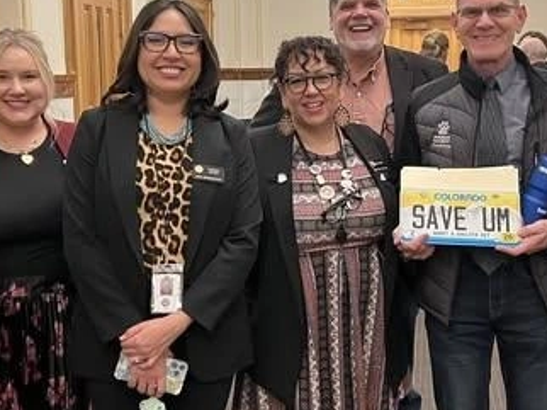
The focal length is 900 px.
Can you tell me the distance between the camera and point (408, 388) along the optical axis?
2504mm

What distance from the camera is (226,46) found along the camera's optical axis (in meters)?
9.91

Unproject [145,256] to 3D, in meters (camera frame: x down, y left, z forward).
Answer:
(0.11, 0.29, 2.04)

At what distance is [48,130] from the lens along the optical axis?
228 cm

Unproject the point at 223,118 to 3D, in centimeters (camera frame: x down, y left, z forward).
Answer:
(-21, 12, 215)

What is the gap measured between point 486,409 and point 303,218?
0.70 m

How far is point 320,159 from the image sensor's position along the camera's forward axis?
225cm

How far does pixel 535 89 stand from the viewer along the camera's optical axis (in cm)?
220

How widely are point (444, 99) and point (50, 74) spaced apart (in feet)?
3.31

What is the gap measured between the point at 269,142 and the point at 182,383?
61 centimetres

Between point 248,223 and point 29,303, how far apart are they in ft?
1.83

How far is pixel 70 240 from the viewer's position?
2.03 meters

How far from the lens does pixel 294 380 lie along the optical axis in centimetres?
220

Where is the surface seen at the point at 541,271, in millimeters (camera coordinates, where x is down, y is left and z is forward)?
(160, -647, 2160)

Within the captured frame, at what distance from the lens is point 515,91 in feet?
7.25

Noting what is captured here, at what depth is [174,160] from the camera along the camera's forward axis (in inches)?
80.8

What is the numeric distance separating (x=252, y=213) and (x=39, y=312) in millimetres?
556

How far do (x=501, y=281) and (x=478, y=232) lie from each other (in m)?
0.17
